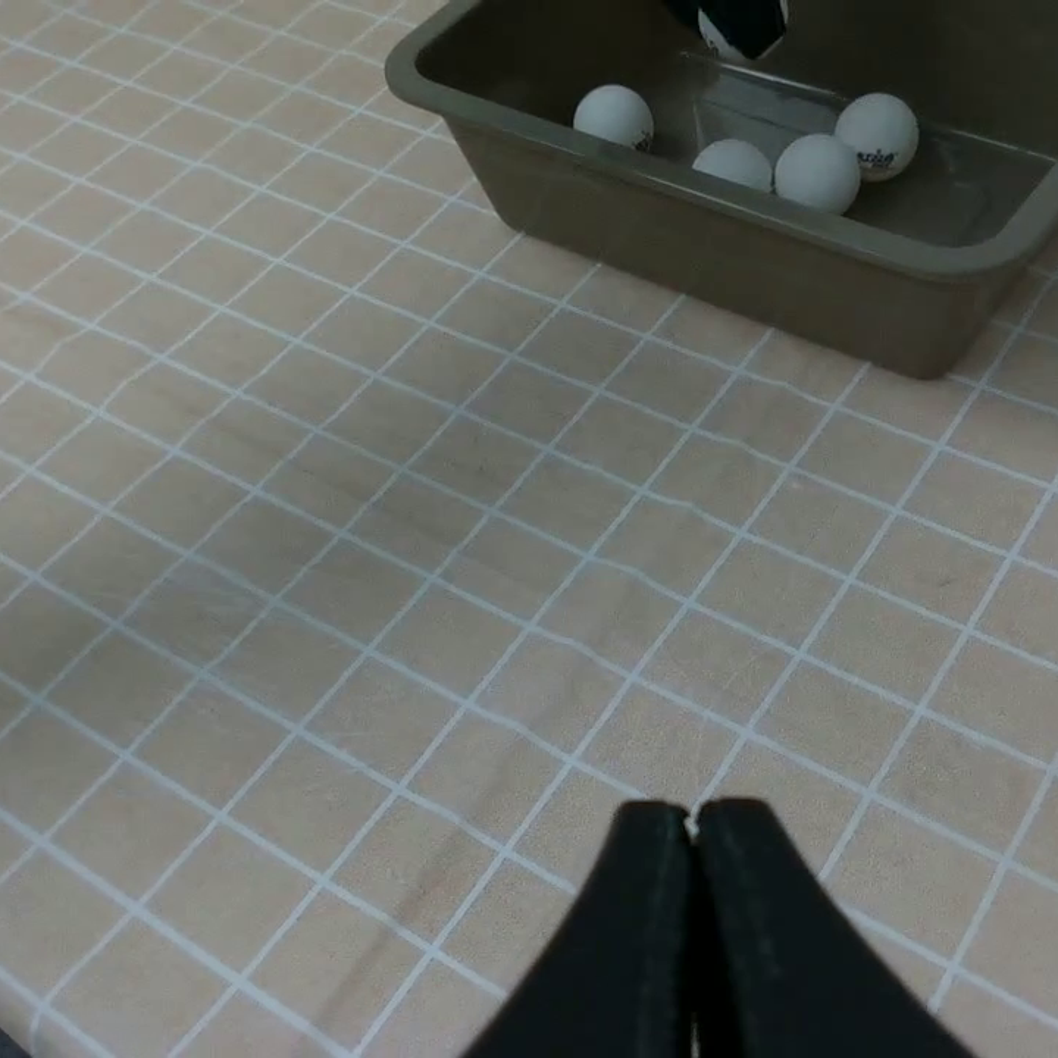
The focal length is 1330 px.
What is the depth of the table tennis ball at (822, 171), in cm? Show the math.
Physical size: about 3.9 cm
Endpoints: (779, 158), (859, 182)
Size in the image = sqrt((859 - 779)^2 + (182 - 158)^2) = 84 px
Depth = focal length * physical size / size in the image = 1330 * 3.9 / 84 = 61.8 cm
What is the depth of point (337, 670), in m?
0.501
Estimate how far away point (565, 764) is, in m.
0.468
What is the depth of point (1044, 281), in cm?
60.1
